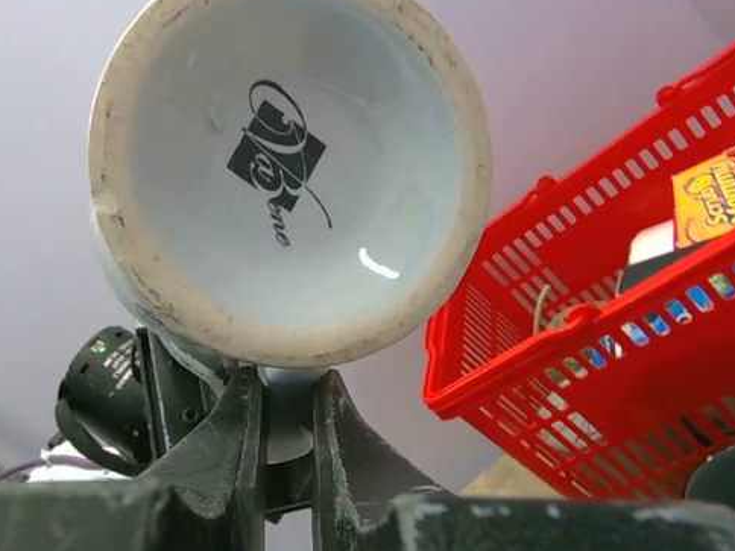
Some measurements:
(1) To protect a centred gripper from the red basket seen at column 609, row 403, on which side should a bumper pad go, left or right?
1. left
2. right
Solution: 2
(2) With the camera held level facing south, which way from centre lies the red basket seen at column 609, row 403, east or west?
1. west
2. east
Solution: 1
